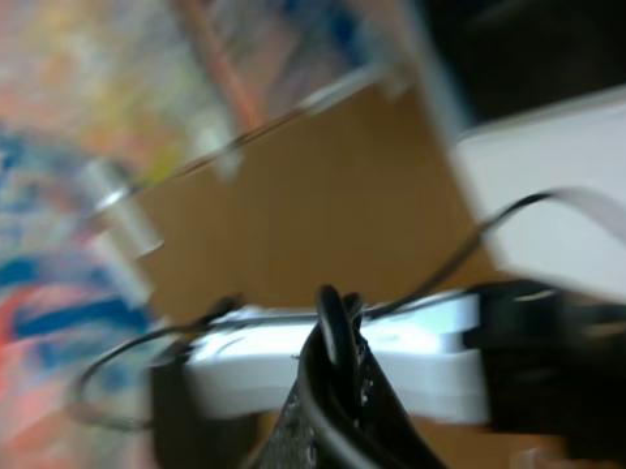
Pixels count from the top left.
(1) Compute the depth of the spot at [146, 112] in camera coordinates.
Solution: around 927 millimeters
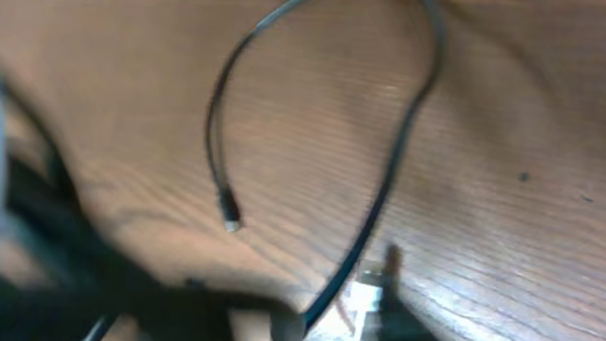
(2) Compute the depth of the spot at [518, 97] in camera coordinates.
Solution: around 222 millimeters
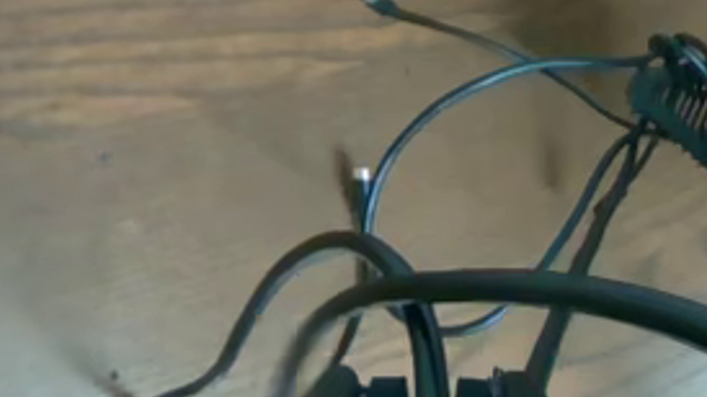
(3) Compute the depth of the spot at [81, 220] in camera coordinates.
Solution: around 433 millimeters
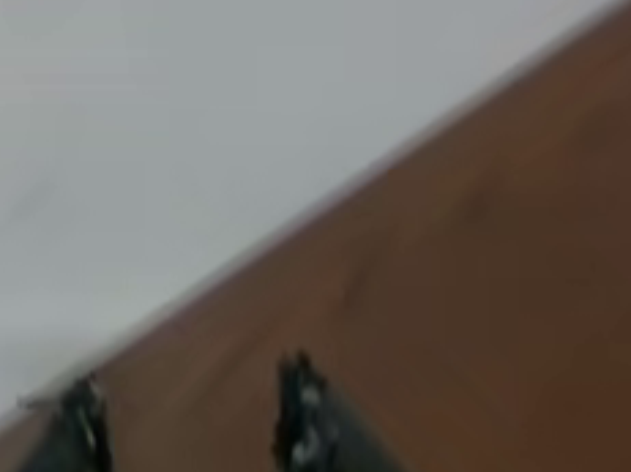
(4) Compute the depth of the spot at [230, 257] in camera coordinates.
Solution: around 643 millimeters
